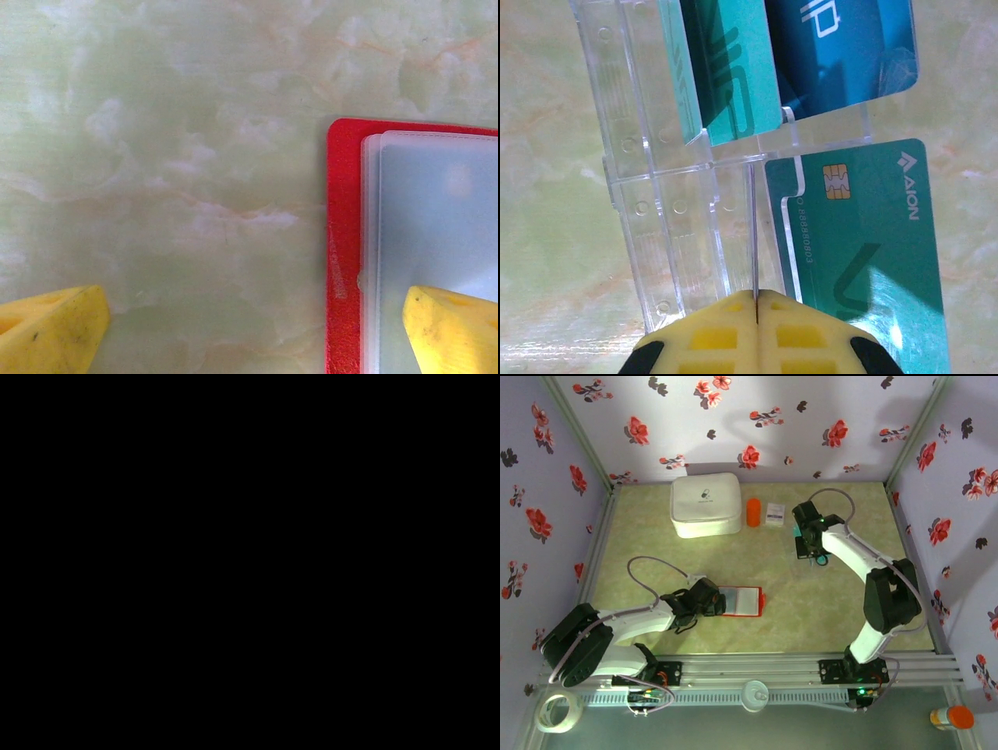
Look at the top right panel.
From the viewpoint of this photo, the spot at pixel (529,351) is 17.5 centimetres away.
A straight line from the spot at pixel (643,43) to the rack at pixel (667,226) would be 10.5 centimetres long.
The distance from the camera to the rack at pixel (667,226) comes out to 17.9 centimetres.
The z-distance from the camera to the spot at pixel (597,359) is 18.1 centimetres.
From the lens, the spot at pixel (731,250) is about 18.6 centimetres away.
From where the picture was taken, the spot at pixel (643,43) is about 16.8 centimetres away.
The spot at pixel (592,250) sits 17.6 centimetres from the camera.
